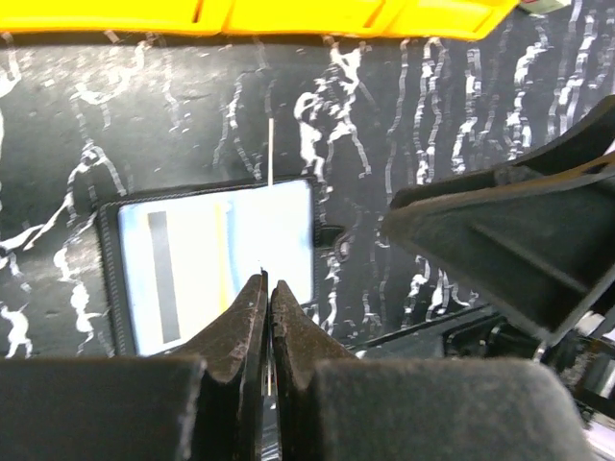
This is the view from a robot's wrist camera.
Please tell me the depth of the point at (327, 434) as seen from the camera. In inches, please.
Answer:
1.2 inches.
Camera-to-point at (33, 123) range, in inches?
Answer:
7.9 inches.
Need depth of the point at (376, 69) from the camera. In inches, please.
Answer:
13.1 inches.
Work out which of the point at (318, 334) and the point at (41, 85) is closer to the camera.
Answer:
The point at (318, 334).
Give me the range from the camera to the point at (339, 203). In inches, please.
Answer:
13.2 inches.
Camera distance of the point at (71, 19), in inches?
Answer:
6.9 inches.
